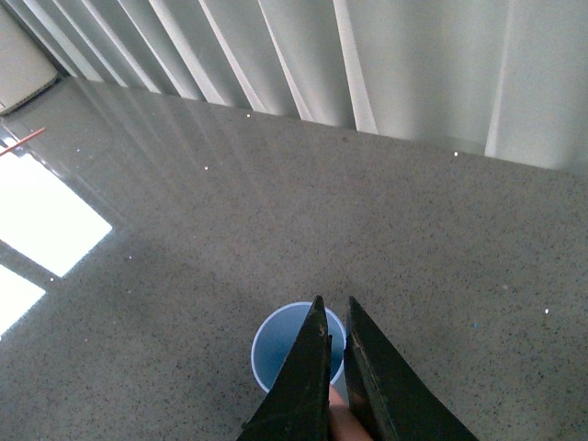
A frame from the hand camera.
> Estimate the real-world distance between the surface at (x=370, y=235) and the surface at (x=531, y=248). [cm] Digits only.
17.2
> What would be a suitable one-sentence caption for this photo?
A gripper reaches toward a light blue cup on a speckled grey surface.
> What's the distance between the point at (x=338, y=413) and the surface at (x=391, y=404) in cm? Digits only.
2.1
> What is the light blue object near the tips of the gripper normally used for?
Holding drinks
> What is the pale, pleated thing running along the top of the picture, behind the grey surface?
It looks like a pale curtain hanging in folds.
